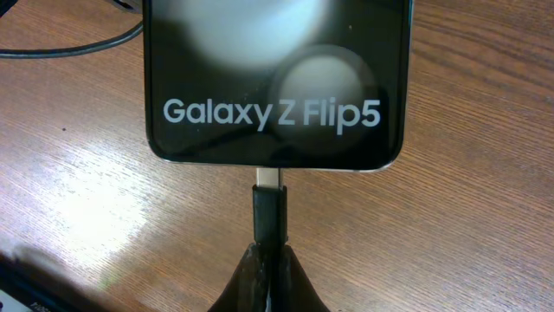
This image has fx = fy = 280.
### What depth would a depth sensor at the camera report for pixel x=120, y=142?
0.263 m

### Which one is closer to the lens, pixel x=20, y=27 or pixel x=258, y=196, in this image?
pixel x=258, y=196

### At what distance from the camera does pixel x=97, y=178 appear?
0.270 m

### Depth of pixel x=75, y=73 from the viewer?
0.273 m

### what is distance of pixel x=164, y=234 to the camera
0.256 m

